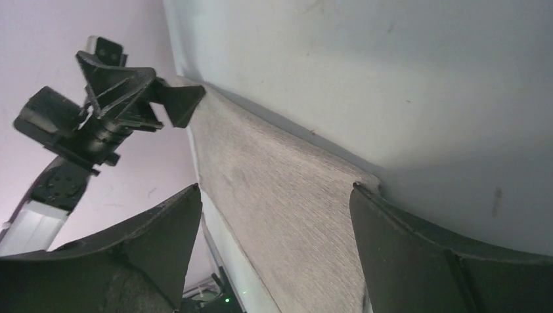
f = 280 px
Q: Work out how far the point at (345, 164) is from the camera's viewpoint.
A: approximately 15.1 cm
Q: What distance separates the point at (221, 249) from the camera?
A: approximately 64.8 cm
Q: The point at (345, 164) to the point at (537, 136), how far?
A: approximately 8.5 cm
